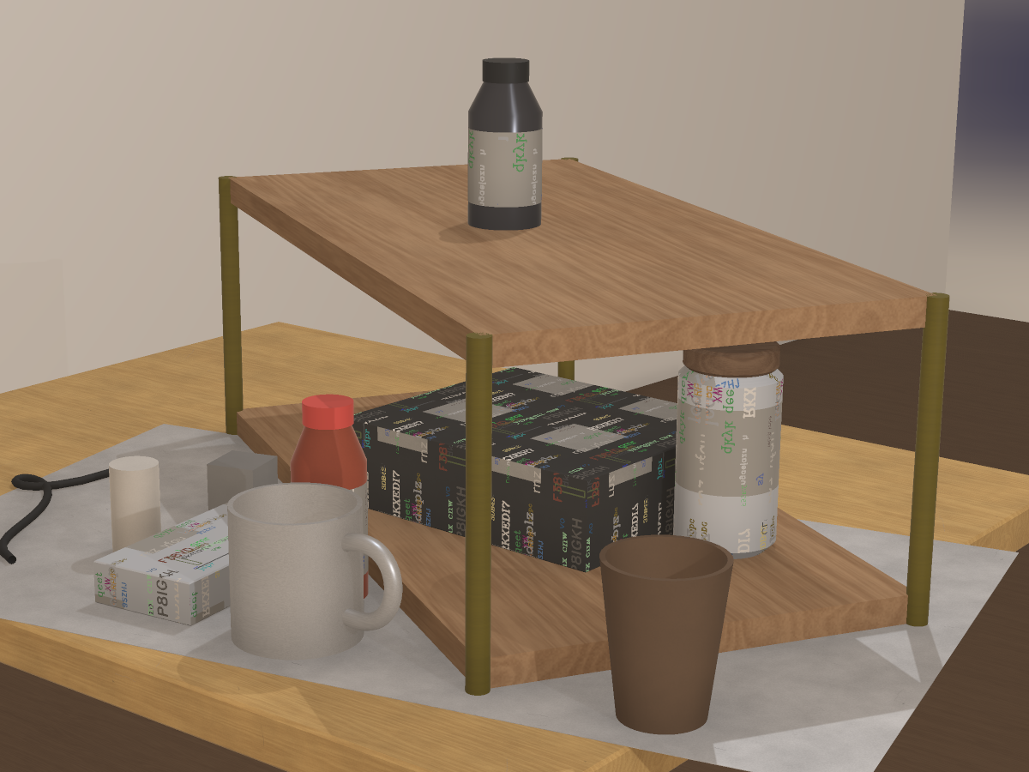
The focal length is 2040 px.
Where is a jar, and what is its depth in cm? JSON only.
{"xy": [729, 446], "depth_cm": 120.3}
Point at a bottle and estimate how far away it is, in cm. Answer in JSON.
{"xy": [505, 149], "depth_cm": 128.6}
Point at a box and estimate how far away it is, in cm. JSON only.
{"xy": [544, 464], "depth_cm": 121.5}
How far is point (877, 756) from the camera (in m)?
1.009
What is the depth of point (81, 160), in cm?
371.0
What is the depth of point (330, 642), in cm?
112.3
